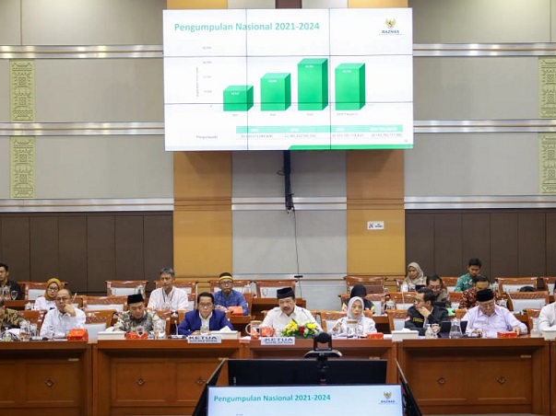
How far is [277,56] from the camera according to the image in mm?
12793

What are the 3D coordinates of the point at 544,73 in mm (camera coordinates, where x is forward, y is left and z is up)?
(13919, -4981, 2527)

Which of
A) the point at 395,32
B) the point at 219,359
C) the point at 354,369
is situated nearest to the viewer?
the point at 354,369

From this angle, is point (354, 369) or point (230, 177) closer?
point (354, 369)

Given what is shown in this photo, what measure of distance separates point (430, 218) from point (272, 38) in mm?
4445

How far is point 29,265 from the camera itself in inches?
559

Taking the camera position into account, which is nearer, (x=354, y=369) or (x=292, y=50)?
(x=354, y=369)

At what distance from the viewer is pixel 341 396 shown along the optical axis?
10.3 feet

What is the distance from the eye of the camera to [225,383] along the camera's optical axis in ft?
14.7

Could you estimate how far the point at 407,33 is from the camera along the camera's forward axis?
12662 mm

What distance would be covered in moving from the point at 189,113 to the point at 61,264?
389 centimetres

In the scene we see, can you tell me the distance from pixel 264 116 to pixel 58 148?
4.13 meters

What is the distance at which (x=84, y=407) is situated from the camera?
7.41m

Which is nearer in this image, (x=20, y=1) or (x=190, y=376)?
(x=190, y=376)

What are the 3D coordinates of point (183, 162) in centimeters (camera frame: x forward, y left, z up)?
(1412, 175, 85)

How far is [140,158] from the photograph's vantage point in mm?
14222

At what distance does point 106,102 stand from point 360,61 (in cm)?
484

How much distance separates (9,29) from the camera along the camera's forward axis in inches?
559

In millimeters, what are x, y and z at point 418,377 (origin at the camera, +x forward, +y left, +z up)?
(7351, -1374, -1668)

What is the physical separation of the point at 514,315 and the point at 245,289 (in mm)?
4732

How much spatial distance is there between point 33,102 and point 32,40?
3.75 ft

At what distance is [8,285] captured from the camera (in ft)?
42.4

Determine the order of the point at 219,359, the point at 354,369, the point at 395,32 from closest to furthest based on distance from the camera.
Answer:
the point at 354,369, the point at 219,359, the point at 395,32
